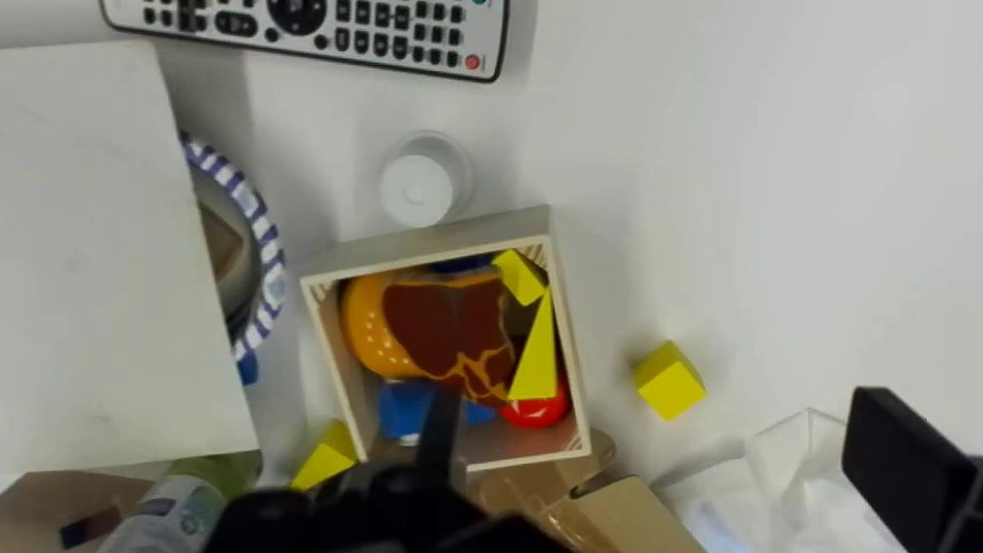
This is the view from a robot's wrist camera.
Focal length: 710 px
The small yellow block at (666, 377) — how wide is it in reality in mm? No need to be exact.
Close to 33 mm.
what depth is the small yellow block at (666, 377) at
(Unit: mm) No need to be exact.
Roughly 401 mm from the viewpoint.
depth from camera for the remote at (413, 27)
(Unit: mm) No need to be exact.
It's roughly 350 mm from the lens.
